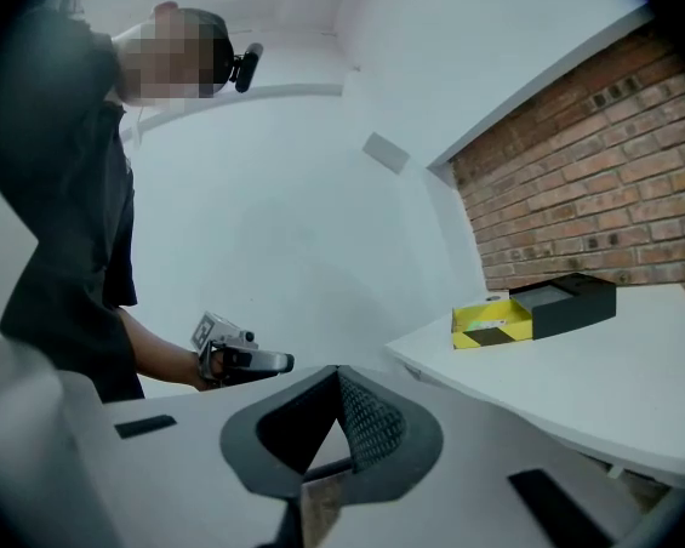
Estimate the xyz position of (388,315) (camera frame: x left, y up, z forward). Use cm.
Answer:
(-21.8, -19.7, 84.1)

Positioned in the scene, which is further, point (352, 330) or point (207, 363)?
point (352, 330)

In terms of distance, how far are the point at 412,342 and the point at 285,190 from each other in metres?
0.83

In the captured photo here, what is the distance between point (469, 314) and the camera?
1.823 feet

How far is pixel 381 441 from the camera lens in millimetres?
68

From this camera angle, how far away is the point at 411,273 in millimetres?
896

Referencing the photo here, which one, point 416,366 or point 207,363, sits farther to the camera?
point 416,366

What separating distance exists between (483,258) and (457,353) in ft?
2.12

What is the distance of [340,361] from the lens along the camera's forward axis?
2.512ft

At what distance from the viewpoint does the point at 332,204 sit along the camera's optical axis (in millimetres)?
855

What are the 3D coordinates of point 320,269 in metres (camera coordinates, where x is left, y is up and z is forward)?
(0.096, 0.019, 0.799)

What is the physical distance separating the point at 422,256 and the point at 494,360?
656 millimetres

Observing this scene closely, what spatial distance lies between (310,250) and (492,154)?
935 millimetres

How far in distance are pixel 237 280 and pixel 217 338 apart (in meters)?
0.51

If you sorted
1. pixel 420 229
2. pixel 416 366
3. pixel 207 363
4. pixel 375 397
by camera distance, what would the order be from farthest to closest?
pixel 420 229, pixel 416 366, pixel 207 363, pixel 375 397

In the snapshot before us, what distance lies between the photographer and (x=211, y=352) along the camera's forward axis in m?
0.24

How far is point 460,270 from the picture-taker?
2.612 feet

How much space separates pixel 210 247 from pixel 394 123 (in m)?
1.15

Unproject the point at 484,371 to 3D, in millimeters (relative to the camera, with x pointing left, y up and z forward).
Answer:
(-297, -201, 300)

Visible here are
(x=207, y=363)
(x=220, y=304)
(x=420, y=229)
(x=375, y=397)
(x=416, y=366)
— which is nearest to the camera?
(x=375, y=397)

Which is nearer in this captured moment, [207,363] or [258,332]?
[207,363]

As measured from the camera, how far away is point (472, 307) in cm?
55.9

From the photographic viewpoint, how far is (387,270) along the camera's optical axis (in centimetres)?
87.0
